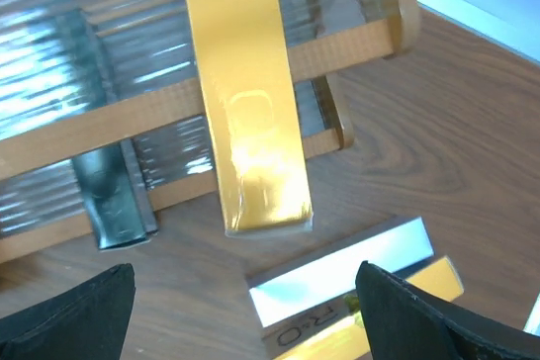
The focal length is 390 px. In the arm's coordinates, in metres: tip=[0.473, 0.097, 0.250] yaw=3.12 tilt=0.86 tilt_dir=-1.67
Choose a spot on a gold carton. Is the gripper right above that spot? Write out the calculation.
Gold carton: at (236, 27)
Going straight down, the gripper lands at: (226, 238)
Offset right in the picture ≈ -0.001 m
Offset up in the picture ≈ 0.102 m
Picture right, in the arm's axes = (cos(yaw), sin(yaw)) = (cos(3.12), sin(3.12)) = (-1.000, 0.022)
Picture up, in the arm's axes = (-sin(yaw), cos(yaw)) = (-0.022, -1.000)
Move = offset right · picture right + offset up · picture up = -0.001 · (-1.000, 0.022) + 0.102 · (-0.022, -1.000) = (-0.001, -0.102) m
New position = tip + move = (0.473, 0.097) + (-0.001, -0.102) = (0.472, -0.005) m
Length of the move = √((-0.001)² + (-0.102)²) = 0.102 m
Lined up (within 0.02 m)? 0.102 ≥ 0.02, so no
